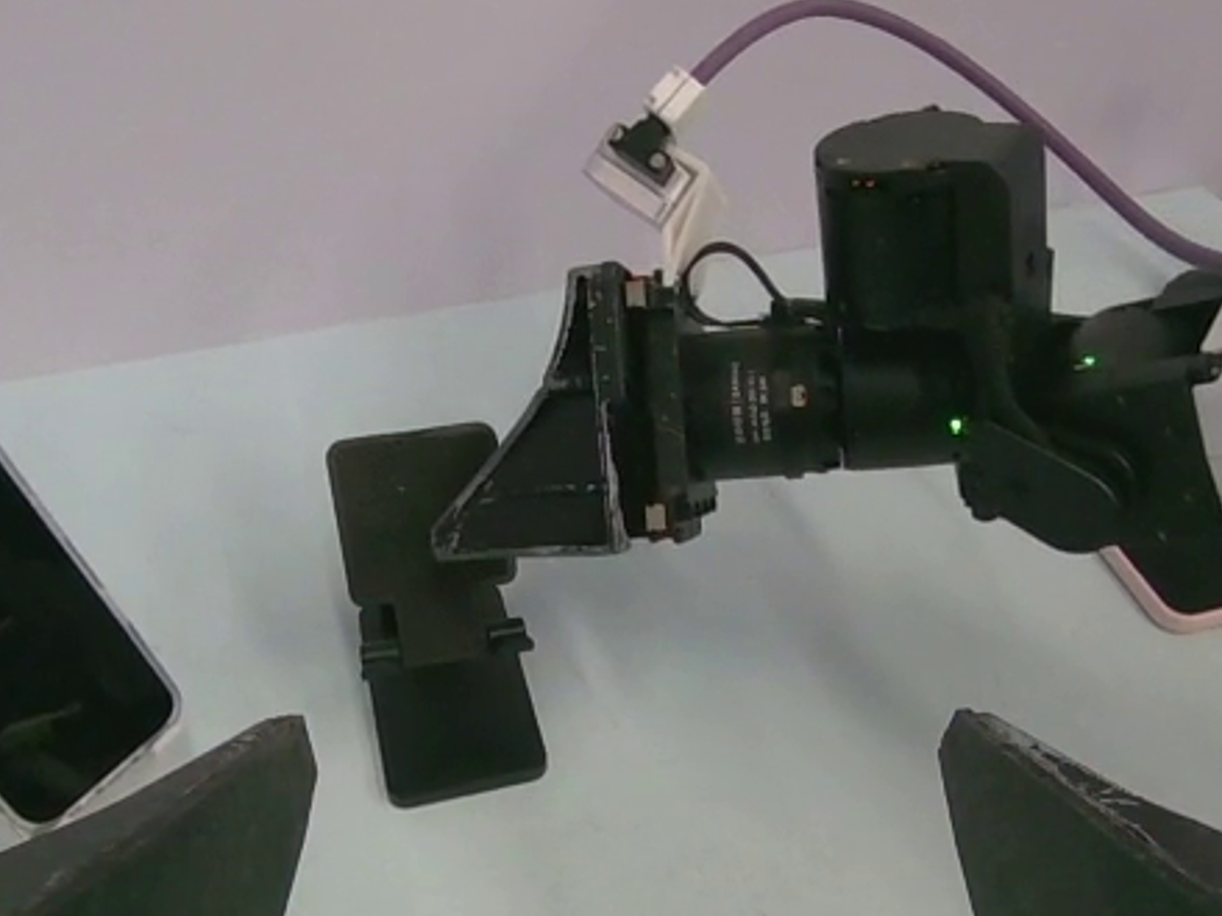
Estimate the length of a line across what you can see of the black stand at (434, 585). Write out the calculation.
Physical span: about 15.5 cm
Opposite edges: (409, 433), (469, 792)
Span in pixels = sqrt((469 - 409)^2 + (792 - 433)^2) = 364 px
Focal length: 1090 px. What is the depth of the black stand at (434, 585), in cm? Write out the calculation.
Distance = focal length * physical span / span in pixels = 1090 * 15.5 / 364 = 46.4 cm
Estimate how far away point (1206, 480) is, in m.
0.318
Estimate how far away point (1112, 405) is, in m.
0.323
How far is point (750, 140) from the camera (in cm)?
70.8
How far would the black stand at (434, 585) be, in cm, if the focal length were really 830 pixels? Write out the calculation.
Distance = focal length * physical span / span in pixels = 830 * 15.5 / 364 = 35.3 cm
